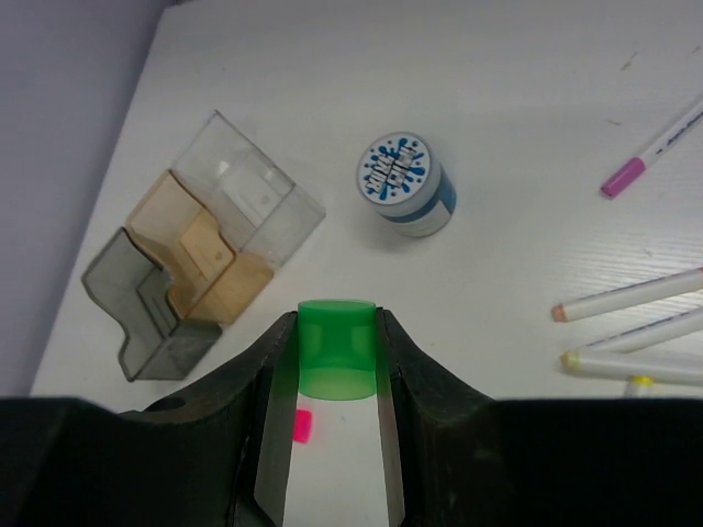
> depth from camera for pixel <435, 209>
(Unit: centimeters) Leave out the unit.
34.4
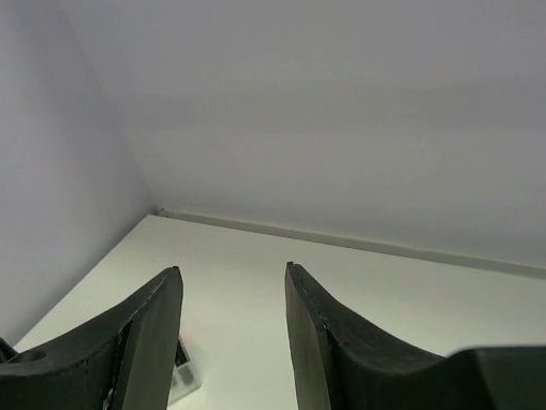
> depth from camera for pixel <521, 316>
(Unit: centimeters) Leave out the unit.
60.0
